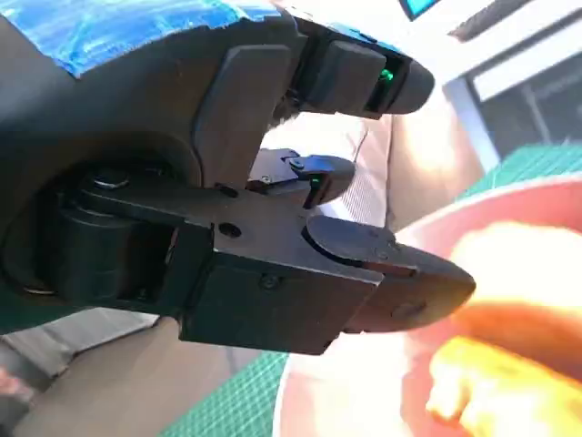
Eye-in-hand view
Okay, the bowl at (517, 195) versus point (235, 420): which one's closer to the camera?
The bowl at (517, 195) is nearer the lens.

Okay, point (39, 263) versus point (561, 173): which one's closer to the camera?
Point (39, 263) is nearer the lens.

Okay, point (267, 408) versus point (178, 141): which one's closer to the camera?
Point (178, 141) is nearer the lens.

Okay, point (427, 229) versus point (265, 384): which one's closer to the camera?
Point (427, 229) is nearer the lens.

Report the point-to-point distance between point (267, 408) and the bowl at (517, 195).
Looks like 250 mm.

